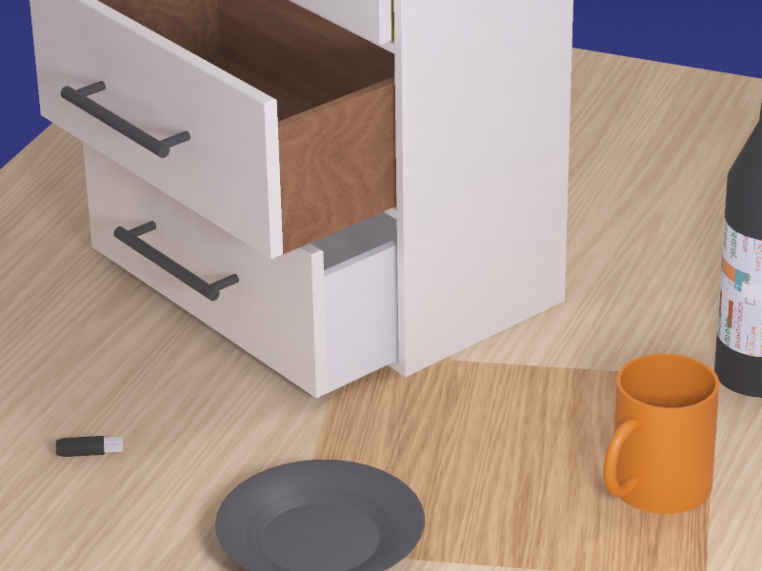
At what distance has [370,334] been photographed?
2.038 m

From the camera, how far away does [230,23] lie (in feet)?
7.222

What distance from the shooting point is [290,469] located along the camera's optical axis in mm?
1922

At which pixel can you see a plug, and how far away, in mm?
(88, 445), 1970 mm

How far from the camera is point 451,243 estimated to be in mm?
2036

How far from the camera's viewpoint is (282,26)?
2.138 meters

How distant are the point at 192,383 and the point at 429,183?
26.8cm

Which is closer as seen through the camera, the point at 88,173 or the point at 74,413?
the point at 74,413

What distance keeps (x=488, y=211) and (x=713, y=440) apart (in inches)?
11.57

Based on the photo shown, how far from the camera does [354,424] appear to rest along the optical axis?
2.007 meters

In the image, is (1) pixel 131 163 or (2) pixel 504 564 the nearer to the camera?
(2) pixel 504 564

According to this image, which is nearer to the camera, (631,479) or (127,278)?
(631,479)

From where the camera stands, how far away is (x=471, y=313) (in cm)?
209.0

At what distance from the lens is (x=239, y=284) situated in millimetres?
2054

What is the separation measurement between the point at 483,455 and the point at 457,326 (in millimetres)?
155

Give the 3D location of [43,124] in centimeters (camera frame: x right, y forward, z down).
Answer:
(-56.4, 410.5, -27.0)

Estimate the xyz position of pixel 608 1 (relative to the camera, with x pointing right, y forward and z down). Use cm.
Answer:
(41.5, 448.6, -51.9)

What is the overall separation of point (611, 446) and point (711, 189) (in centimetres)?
55.1
